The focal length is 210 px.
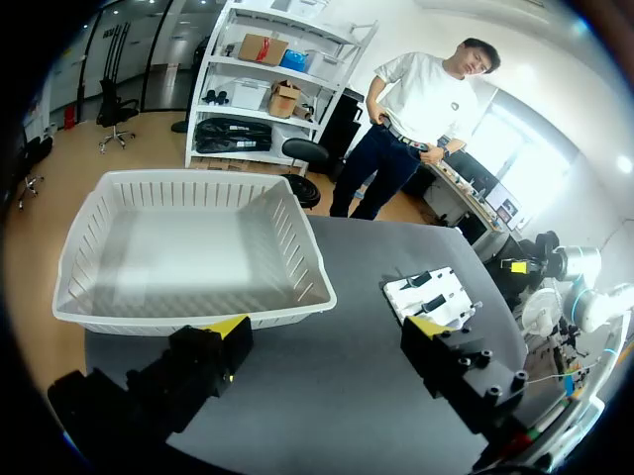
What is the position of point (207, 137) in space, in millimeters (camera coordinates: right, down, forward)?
(-1005, -893, 1395)

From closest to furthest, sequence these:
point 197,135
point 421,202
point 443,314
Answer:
point 443,314
point 197,135
point 421,202

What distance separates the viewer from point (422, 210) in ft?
9.545

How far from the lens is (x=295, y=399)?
19.1cm

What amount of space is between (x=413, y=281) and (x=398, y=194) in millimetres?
2738

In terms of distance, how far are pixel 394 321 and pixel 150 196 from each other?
0.474m

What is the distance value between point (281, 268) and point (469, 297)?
1.749 ft

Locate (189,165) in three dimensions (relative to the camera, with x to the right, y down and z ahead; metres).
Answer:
(-1.209, -0.680, 1.471)

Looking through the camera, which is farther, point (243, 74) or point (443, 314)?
point (243, 74)

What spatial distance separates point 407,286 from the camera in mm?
387

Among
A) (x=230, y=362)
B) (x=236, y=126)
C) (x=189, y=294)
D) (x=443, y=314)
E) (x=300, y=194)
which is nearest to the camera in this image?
(x=230, y=362)

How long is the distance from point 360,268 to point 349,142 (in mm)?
2048

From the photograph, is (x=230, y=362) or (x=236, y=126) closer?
(x=230, y=362)

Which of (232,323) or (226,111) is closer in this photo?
(232,323)

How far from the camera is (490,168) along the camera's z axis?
87.43 inches

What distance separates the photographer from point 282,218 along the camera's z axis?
329 millimetres

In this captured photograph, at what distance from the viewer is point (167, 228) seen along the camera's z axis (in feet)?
0.856

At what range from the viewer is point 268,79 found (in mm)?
1432

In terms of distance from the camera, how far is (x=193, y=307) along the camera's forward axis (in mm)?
212

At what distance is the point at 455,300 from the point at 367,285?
273 mm

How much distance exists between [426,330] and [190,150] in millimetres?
1978

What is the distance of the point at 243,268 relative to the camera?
28.3cm

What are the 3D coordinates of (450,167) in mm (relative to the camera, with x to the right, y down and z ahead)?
(1737, -1044, 2412)
